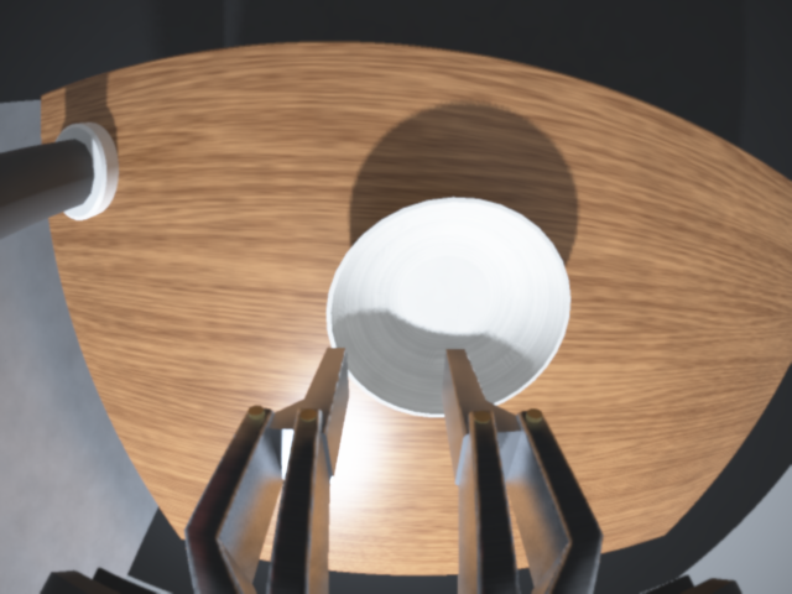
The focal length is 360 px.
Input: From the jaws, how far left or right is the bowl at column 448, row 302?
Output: 0.04 meters right.
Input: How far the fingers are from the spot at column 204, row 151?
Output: Around 0.23 meters, I'd say.
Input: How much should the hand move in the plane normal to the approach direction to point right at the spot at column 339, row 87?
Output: Jog 0.04 meters left and 0.13 meters up.
